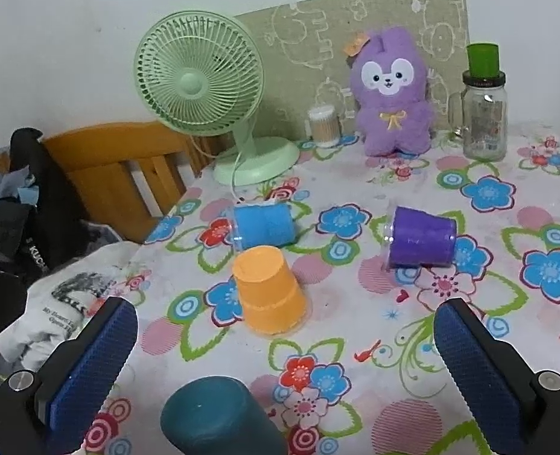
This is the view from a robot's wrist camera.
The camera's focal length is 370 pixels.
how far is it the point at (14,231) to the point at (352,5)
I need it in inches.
40.4in
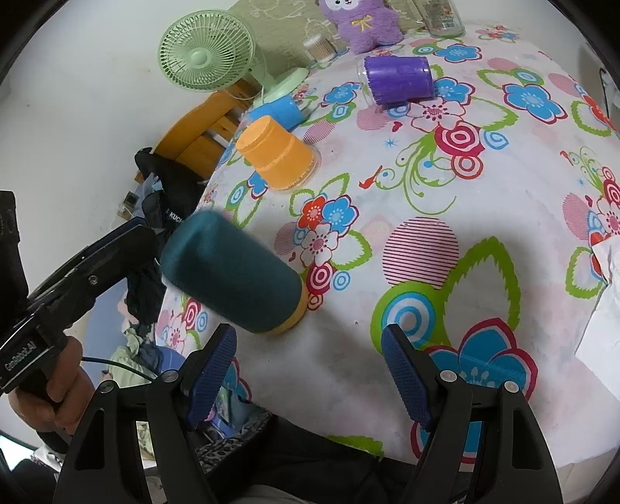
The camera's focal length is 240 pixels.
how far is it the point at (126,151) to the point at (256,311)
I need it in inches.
51.3in
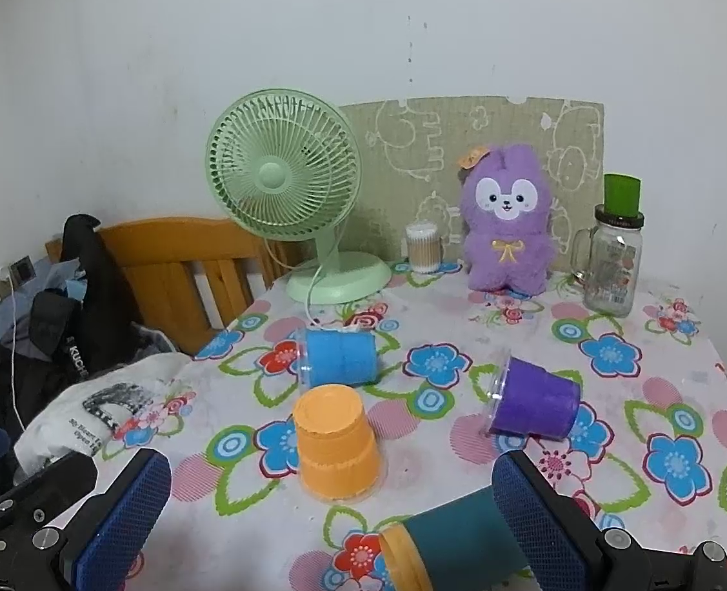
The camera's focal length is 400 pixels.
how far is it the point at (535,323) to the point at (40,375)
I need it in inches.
41.9in
